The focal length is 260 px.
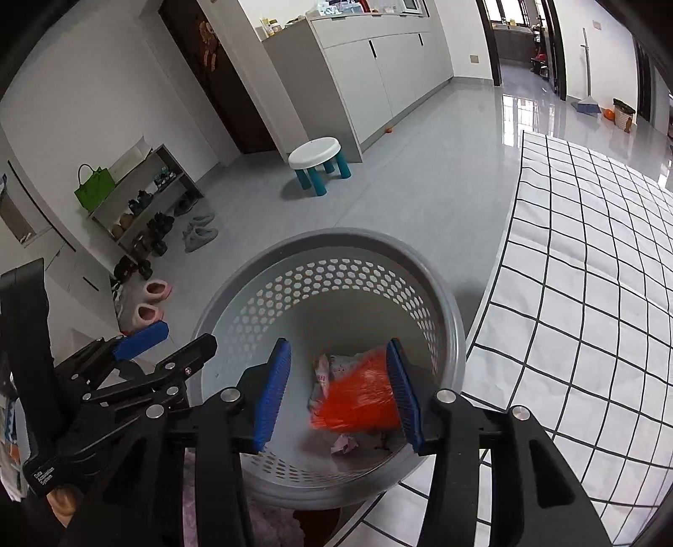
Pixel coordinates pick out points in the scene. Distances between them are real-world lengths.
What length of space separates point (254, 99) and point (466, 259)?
4.826 ft

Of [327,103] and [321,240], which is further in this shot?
[327,103]

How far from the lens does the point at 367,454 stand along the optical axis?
33.8cm

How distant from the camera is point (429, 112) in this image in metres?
1.49

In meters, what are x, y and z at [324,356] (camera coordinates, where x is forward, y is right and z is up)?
(0.414, -0.023, -0.113)

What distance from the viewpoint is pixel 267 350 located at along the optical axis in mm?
340

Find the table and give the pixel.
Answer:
(589, 295)

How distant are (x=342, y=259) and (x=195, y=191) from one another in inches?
80.99

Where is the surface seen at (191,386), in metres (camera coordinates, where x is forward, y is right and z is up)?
(0.214, -0.145, -0.099)

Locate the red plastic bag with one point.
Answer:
(358,400)

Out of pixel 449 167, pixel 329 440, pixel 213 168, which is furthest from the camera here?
pixel 213 168

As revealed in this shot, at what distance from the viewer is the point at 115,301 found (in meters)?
1.36

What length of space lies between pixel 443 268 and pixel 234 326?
654 mm

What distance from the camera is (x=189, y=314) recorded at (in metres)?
1.02

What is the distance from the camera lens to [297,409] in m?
0.39

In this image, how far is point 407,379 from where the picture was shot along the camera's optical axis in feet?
0.30

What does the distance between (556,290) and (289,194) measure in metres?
1.32

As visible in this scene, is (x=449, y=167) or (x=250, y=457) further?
(x=449, y=167)

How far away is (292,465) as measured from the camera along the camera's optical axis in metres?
0.22
